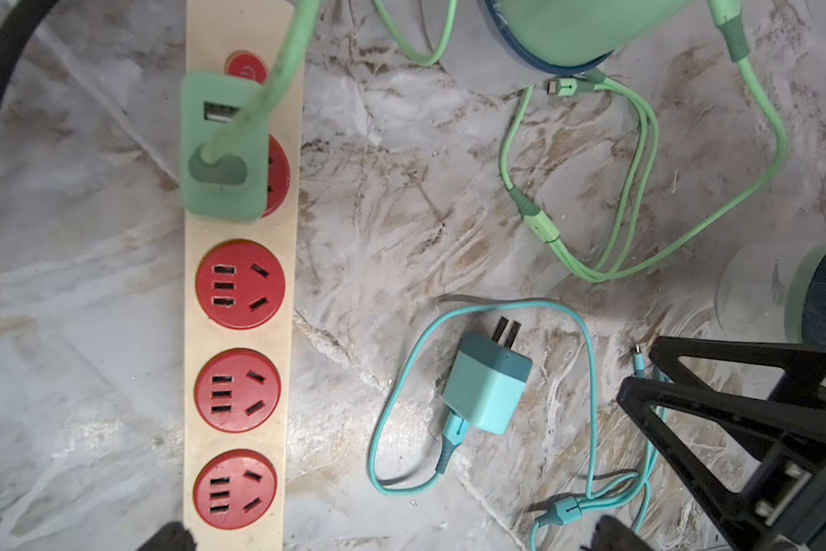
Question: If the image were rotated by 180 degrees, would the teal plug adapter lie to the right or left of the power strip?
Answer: left

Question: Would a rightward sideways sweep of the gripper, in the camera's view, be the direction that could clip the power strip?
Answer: no

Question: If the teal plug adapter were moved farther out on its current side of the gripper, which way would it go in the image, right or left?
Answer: right

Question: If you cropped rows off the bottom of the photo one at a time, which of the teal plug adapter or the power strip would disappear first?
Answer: the teal plug adapter

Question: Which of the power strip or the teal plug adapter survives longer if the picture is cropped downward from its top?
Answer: the teal plug adapter

